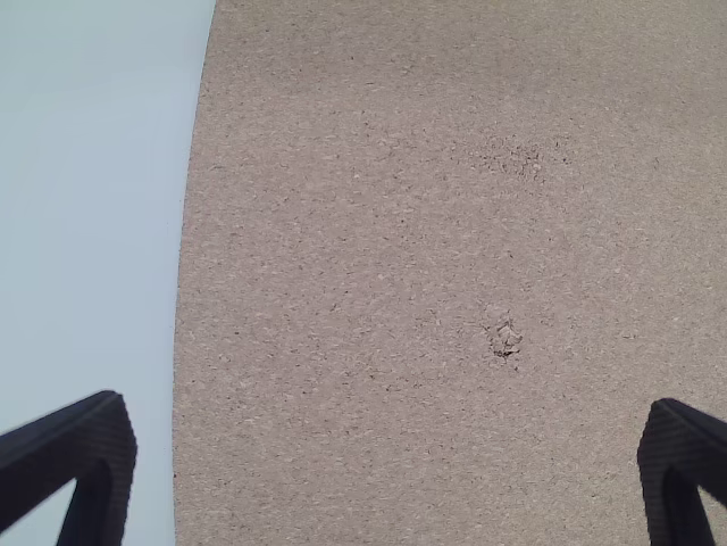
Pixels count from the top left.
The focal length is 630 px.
Operator: I want to know how far pixel (349, 193) is from pixel (17, 437). Measure in cm.
Robot: 17.6
Operator: Find how much deeper pixel (349, 193) is than pixel (17, 437) in this image. Measure in cm.
Robot: 16.5
Operator: How far is pixel (693, 403) from where the picture was taken? Measure in cm.
Robot: 22.6
